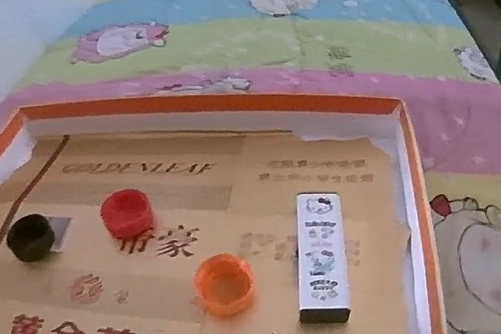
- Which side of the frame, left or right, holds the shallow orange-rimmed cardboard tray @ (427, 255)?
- Right.
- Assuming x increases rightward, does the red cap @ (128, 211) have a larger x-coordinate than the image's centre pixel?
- No.
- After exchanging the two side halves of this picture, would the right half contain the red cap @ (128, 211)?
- Yes.
